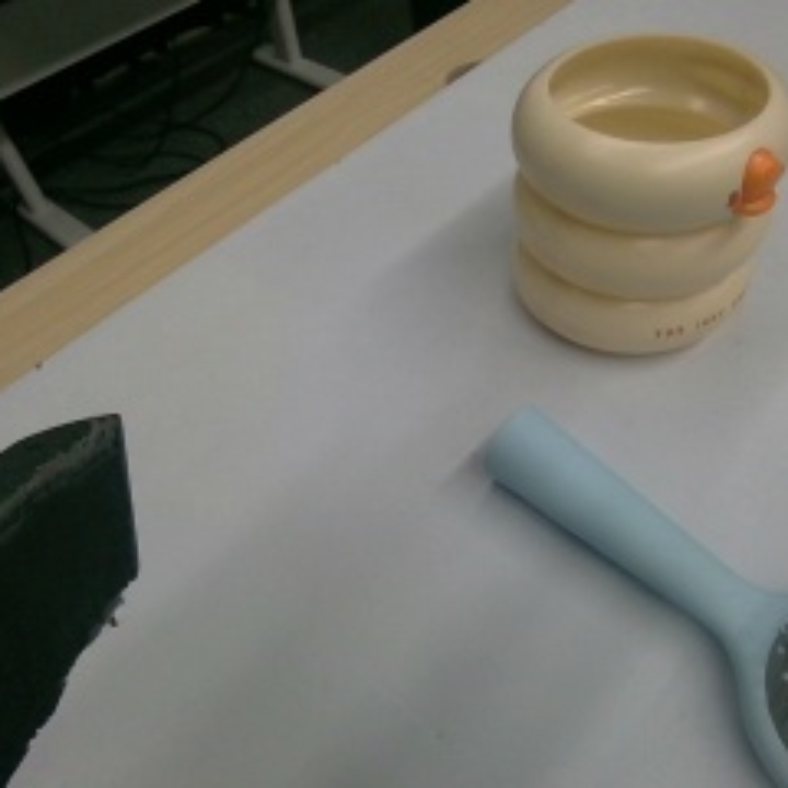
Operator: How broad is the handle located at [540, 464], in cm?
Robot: 2.2
